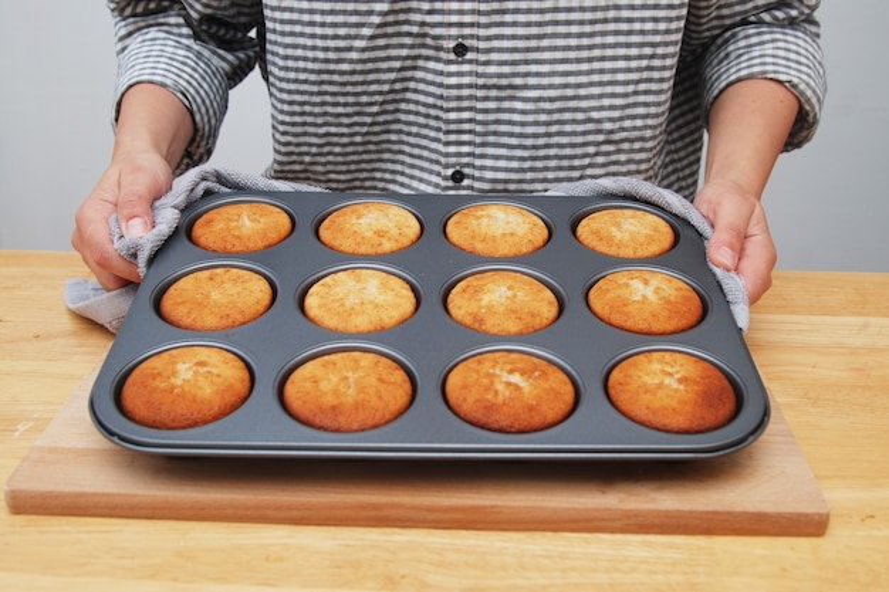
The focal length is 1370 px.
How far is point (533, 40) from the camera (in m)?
0.894
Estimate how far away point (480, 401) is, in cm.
70.0
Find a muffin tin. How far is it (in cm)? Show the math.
Position in the image: (431, 340)
Endpoints: (118, 340), (743, 345)
Size in pixels = sqrt((743 - 118)**2 + (345 - 340)**2) = 625 px
Physical size ~ 33.7 cm
Distance = focal length * physical size / size in pixels = 1370 * 33.7 / 625 = 73.9 cm
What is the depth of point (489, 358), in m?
0.728
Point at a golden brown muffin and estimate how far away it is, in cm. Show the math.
Position in the image: (185, 388)
Endpoints: (121, 401), (249, 375)
Size in pixels = sqrt((249 - 121)**2 + (401 - 375)**2) = 131 px
Physical size ~ 6.8 cm
Distance = focal length * physical size / size in pixels = 1370 * 6.8 / 131 = 71.1 cm
